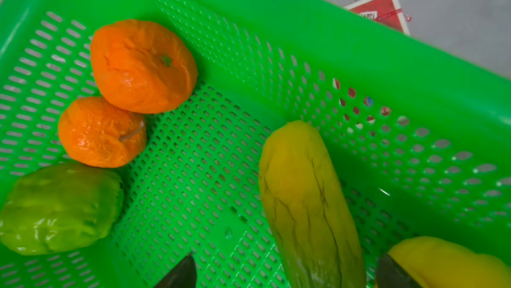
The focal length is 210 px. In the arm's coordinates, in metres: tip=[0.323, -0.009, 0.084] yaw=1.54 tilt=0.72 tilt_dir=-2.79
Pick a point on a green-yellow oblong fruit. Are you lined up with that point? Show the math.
Green-yellow oblong fruit: at (311, 219)
Going straight down, the gripper lands at: (296, 254)
Error right in the picture ≈ 0.009 m
Error up in the picture ≈ 0.016 m
Picture right, in the arm's axes = (cos(yaw), sin(yaw)) = (cos(1.54), sin(1.54)) = (0.031, 1.000)
Picture up, in the arm's axes = (-sin(yaw), cos(yaw)) = (-1.000, 0.031)
Move = error right × picture right + error up × picture up = 0.009 × (0.031, 1.000) + 0.016 × (-1.000, 0.031) = (-0.016, 0.009) m
Target = tip + move = (0.323, -0.009) + (-0.016, 0.009) = (0.307, 0.000) m
Length of the move = √((-0.016)² + 0.009²) = 0.018 m
Lined up (within 0.02 m)? 0.018 < 0.02, so yes
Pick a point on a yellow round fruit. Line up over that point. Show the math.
Yellow round fruit: at (464, 286)
Going straight down, the gripper lands at: (296, 254)
Error right in the picture ≈ 0.073 m
Error up in the picture ≈ -0.006 m
Picture right, in the arm's axes = (cos(yaw), sin(yaw)) = (cos(1.54), sin(1.54)) = (0.031, 1.000)
Picture up, in the arm's axes = (-sin(yaw), cos(yaw)) = (-1.000, 0.031)
Move = error right × picture right + error up × picture up = 0.073 × (0.031, 1.000) + (-0.006) × (-1.000, 0.031) = (0.008, 0.073) m
Target = tip + move = (0.323, -0.009) + (0.008, 0.073) = (0.331, 0.064) m
Length of the move = √(0.008² + 0.073²) = 0.073 m
Lined up to begin with (within 0.02 m)? 0.073 ≥ 0.02, so no
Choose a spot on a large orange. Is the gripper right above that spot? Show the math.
Large orange: at (143, 66)
Going straight down, the gripper lands at: (296, 254)
Error right in the picture ≈ -0.105 m
Error up in the picture ≈ 0.110 m
Picture right, in the arm's axes = (cos(yaw), sin(yaw)) = (cos(1.54), sin(1.54)) = (0.031, 1.000)
Picture up, in the arm's axes = (-sin(yaw), cos(yaw)) = (-1.000, 0.031)
Move = error right × picture right + error up × picture up = -0.105 × (0.031, 1.000) + 0.110 × (-1.000, 0.031) = (-0.113, -0.102) m
Target = tip + move = (0.323, -0.009) + (-0.113, -0.102) = (0.210, -0.111) m
Length of the move = √((-0.113)² + (-0.102)²) = 0.152 m
Lined up (within 0.02 m)? 0.152 ≥ 0.02, so no
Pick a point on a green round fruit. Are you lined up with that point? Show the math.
Green round fruit: at (58, 208)
Going straight down, the gripper lands at: (296, 254)
Error right in the picture ≈ -0.174 m
Error up in the picture ≈ 0.019 m
Picture right, in the arm's axes = (cos(yaw), sin(yaw)) = (cos(1.54), sin(1.54)) = (0.031, 1.000)
Picture up, in the arm's axes = (-sin(yaw), cos(yaw)) = (-1.000, 0.031)
Move = error right × picture right + error up × picture up = -0.174 × (0.031, 1.000) + 0.019 × (-1.000, 0.031) = (-0.024, -0.173) m
Target = tip + move = (0.323, -0.009) + (-0.024, -0.173) = (0.299, -0.182) m
Length of the move = √((-0.024)² + (-0.173)²) = 0.175 m
Lined up (within 0.02 m)? 0.175 ≥ 0.02, so no
